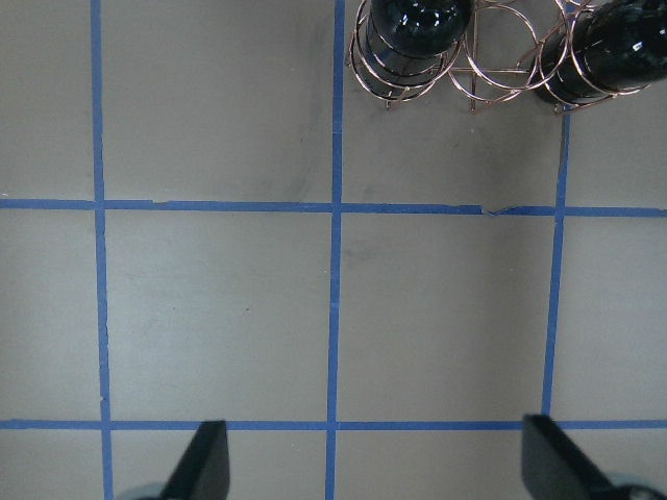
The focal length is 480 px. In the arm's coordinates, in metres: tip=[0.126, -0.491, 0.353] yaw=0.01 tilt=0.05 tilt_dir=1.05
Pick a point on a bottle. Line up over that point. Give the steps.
Bottle: pixel (619, 41)
Going straight down, the gripper lands at: (340, 287)
Error right in the picture ≈ 0.208 m
Error up in the picture ≈ 0.203 m
Picture right, in the arm's axes = (cos(yaw), sin(yaw)) = (cos(0.01), sin(0.01)) = (1.000, 0.010)
Picture up, in the arm's axes = (-sin(yaw), cos(yaw)) = (-0.010, 1.000)
Move = error right × picture right + error up × picture up = 0.208 × (1.000, 0.010) + 0.203 × (-0.010, 1.000) = (0.206, 0.205) m
Target = tip + move = (0.126, -0.491) + (0.206, 0.205) = (0.332, -0.286) m
Length of the move = √(0.206² + 0.205²) = 0.291 m
Lined up to begin with (within 0.02 m)? 0.291 ≥ 0.02, so no
